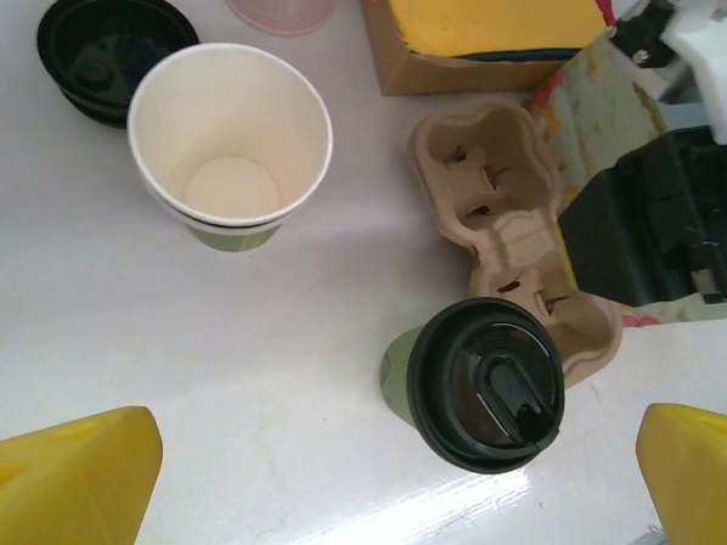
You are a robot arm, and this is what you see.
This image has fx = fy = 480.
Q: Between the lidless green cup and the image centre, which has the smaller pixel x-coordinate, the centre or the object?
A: the object
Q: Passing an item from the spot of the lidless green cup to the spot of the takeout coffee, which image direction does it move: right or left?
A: right
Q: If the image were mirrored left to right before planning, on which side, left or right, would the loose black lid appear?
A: right
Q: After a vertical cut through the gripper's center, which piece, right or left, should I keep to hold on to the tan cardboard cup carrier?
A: right
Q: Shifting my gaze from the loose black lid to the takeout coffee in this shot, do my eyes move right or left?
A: right
